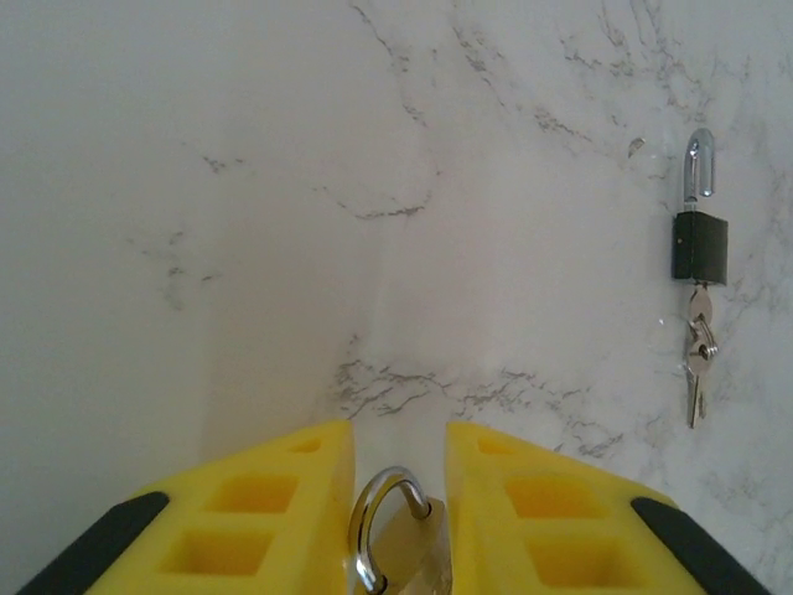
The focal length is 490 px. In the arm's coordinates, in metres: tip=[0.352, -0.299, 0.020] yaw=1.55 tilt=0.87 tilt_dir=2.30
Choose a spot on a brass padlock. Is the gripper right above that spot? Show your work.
Brass padlock: at (411, 552)
Going straight down, the gripper lands at: (371, 437)
Offset right in the picture ≈ 0.003 m
Offset up in the picture ≈ -0.021 m
Picture right, in the arm's axes = (cos(yaw), sin(yaw)) = (cos(1.55), sin(1.55)) = (0.021, 1.000)
Picture up, in the arm's axes = (-sin(yaw), cos(yaw)) = (-1.000, 0.021)
Move = offset right × picture right + offset up × picture up = 0.003 × (0.021, 1.000) + (-0.021) × (-1.000, 0.021) = (0.021, 0.003) m
Target = tip + move = (0.352, -0.299) + (0.021, 0.003) = (0.373, -0.296) m
Length of the move = √(0.021² + 0.003²) = 0.021 m
Lined up (within 0.02 m)? 0.021 ≥ 0.02, so no
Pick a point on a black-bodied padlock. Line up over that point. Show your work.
Black-bodied padlock: at (698, 232)
Going straight down, the gripper lands at: (371, 437)
Offset right in the picture ≈ 0.157 m
Offset up in the picture ≈ 0.060 m
Picture right, in the arm's axes = (cos(yaw), sin(yaw)) = (cos(1.55), sin(1.55)) = (0.021, 1.000)
Picture up, in the arm's axes = (-sin(yaw), cos(yaw)) = (-1.000, 0.021)
Move = offset right × picture right + offset up × picture up = 0.157 × (0.021, 1.000) + 0.060 × (-1.000, 0.021) = (-0.057, 0.158) m
Target = tip + move = (0.352, -0.299) + (-0.057, 0.158) = (0.295, -0.141) m
Length of the move = √((-0.057)² + 0.158²) = 0.168 m
Lined up already (within 0.02 m)? 0.168 ≥ 0.02, so no
